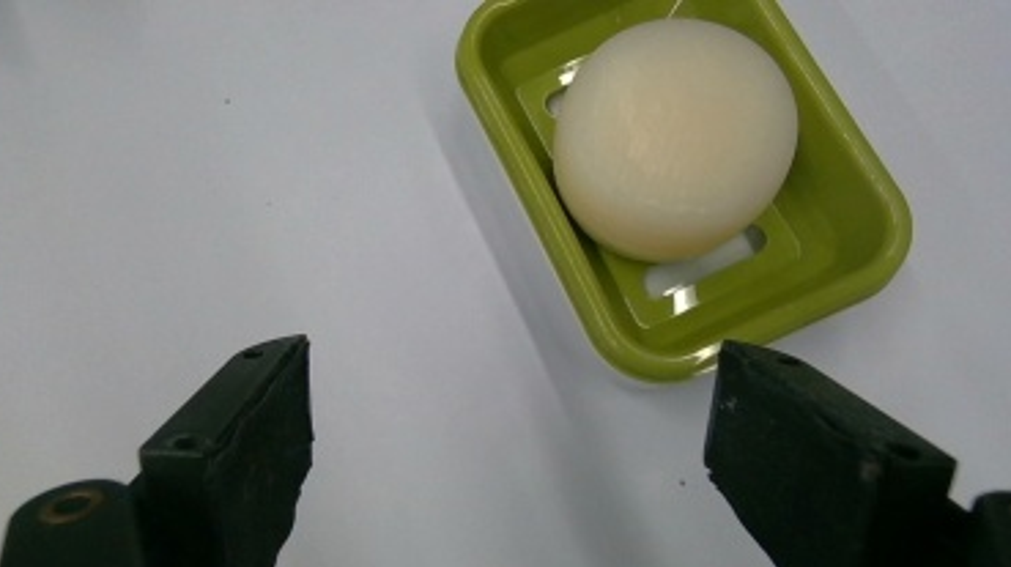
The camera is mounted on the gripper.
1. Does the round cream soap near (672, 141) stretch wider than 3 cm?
Yep.
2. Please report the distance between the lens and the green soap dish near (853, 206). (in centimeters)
16.8 cm.
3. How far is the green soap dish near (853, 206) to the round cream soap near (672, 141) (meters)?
0.060 m.
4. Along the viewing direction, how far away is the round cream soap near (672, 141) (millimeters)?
156 mm.
